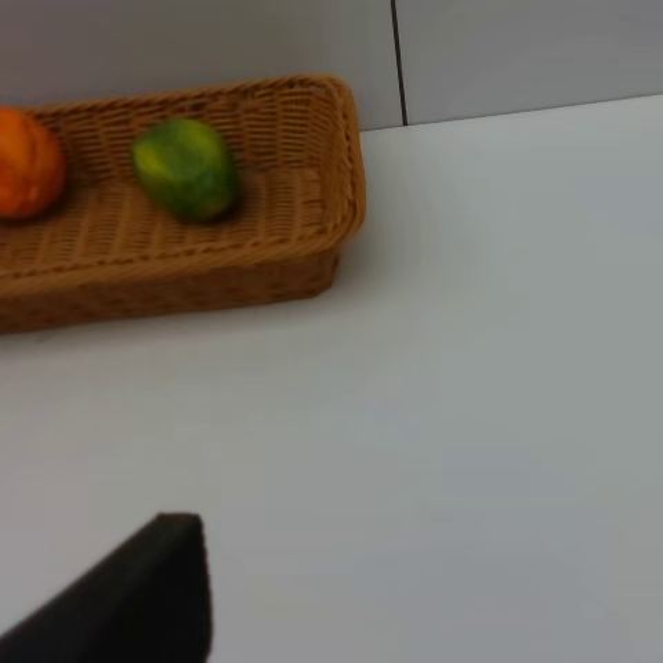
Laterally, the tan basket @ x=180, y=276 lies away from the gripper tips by 152 mm to the left.
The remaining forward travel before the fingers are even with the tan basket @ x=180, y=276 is 359 mm.
